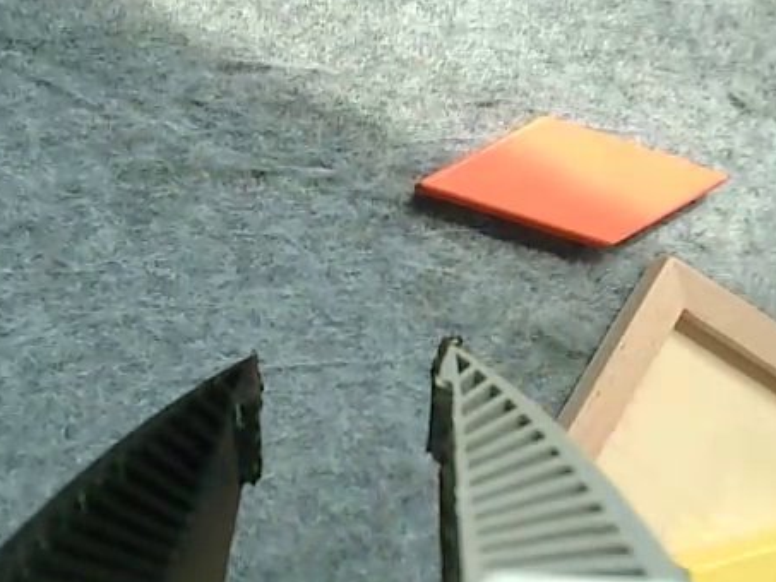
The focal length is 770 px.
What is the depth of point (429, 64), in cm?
19.0
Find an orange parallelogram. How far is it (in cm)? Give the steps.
Pixel: (569, 178)
Edges: (555, 235), (588, 128)
Size in pixels = sqrt((588 - 555)^2 + (235 - 128)^2) = 112 px
Physical size: about 2.6 cm
Distance from the camera = focal length * physical size / size in pixels = 770 * 2.6 / 112 = 17.9 cm
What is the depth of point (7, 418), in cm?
17.9
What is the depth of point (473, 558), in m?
0.084
